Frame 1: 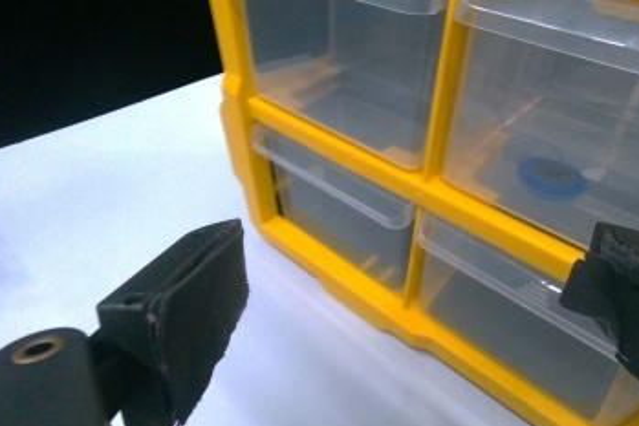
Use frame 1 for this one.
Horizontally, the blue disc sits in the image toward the right.
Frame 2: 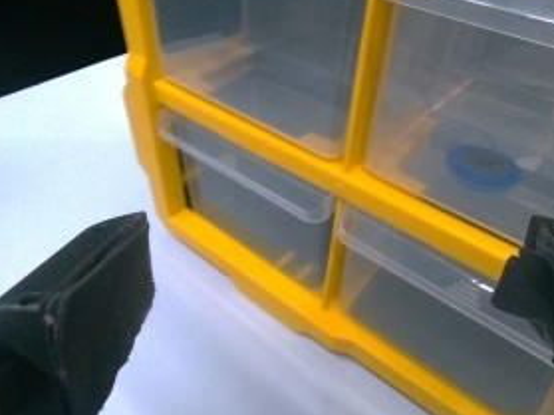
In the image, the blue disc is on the right.
